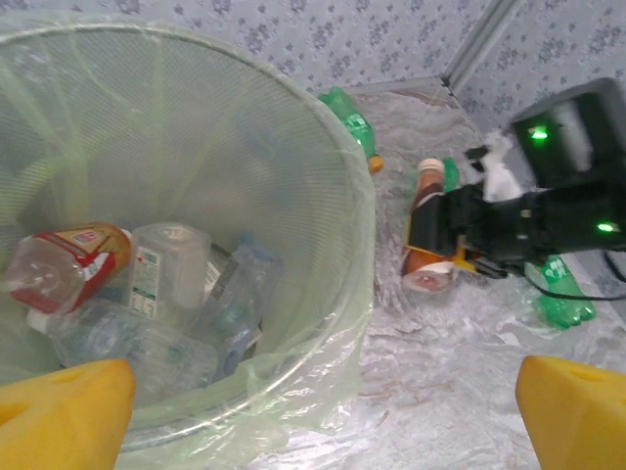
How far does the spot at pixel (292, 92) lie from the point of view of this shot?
27.4 centimetres.
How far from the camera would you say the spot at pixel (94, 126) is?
29.7 centimetres.
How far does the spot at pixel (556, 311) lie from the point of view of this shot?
57.4 centimetres.
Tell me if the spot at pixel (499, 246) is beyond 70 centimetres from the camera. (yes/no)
No.
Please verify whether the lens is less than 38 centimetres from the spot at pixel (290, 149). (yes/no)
Yes.
